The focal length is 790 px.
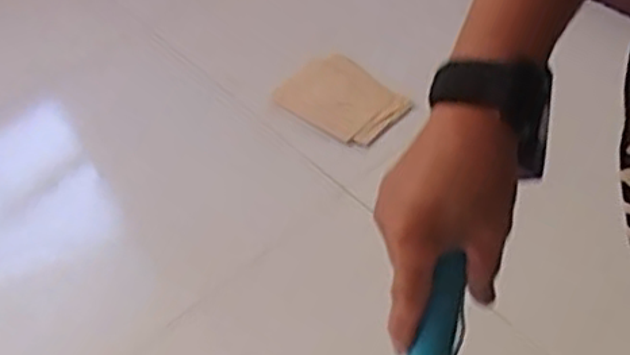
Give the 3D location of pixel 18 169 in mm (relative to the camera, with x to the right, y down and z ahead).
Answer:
(-718, -20, 1943)

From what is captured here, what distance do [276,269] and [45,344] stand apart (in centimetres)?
50.1

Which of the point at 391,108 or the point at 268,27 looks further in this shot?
the point at 268,27

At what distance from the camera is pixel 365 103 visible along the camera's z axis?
175.9cm

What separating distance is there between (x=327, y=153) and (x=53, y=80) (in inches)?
33.61

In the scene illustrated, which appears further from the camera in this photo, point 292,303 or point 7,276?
point 7,276

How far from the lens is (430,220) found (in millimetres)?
422

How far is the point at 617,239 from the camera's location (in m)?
1.28

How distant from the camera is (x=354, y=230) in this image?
148.6 centimetres

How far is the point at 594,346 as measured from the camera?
1246 millimetres

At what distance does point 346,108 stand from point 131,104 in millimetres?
653

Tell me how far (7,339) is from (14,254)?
0.743ft

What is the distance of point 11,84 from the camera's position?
6.781 ft

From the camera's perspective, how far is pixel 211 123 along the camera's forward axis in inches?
80.50

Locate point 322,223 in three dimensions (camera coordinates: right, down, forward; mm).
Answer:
(15, 89, 1533)

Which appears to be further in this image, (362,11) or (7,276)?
(362,11)

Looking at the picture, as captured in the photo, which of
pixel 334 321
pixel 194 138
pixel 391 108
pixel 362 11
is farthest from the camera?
pixel 362 11

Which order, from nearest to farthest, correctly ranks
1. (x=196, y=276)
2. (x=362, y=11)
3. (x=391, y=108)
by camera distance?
(x=196, y=276) → (x=391, y=108) → (x=362, y=11)

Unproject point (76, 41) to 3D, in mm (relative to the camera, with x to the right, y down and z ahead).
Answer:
(-651, -373, 2183)

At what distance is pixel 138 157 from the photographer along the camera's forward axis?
200.4 cm

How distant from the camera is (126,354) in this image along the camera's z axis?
1432 mm

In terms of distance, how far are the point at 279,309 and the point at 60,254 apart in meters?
0.62

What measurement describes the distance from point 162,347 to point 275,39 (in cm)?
106.4
